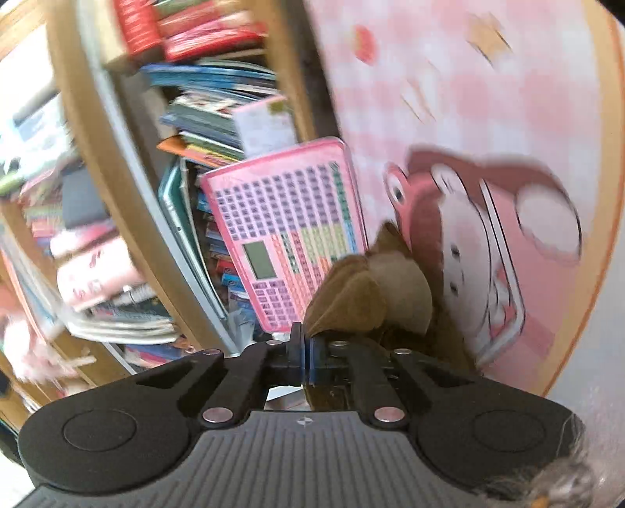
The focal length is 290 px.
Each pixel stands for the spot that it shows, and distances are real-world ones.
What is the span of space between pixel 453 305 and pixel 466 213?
9.3 cm

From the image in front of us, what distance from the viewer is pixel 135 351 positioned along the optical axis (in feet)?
1.737

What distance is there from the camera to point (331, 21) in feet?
0.724

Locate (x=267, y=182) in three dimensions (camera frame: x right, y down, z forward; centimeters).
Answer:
(-4.6, -10.5, 38.3)

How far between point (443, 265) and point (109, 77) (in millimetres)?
532

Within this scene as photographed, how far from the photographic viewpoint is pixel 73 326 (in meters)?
0.380

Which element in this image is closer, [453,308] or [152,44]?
[453,308]

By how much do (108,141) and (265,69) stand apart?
0.259 m

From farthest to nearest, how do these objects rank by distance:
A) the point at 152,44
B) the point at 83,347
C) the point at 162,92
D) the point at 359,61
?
the point at 83,347
the point at 162,92
the point at 152,44
the point at 359,61

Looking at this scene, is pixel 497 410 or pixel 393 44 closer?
pixel 497 410

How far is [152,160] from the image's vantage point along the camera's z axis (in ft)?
1.517

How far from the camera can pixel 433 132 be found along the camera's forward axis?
173mm

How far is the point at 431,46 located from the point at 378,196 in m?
0.192

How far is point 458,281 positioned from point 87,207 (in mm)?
442

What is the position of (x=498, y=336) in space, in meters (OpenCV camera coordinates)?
(0.144, 0.056, 0.174)

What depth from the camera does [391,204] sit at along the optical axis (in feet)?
0.938

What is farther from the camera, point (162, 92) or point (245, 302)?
point (245, 302)

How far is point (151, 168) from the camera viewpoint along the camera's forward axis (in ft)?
1.504

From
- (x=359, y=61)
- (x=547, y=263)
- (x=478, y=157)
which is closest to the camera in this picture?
(x=547, y=263)

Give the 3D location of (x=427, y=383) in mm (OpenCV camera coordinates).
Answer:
(32, 32, 65)

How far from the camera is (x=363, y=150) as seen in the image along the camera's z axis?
0.300m

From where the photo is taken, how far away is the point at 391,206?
287 mm

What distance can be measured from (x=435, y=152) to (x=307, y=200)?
0.222 m
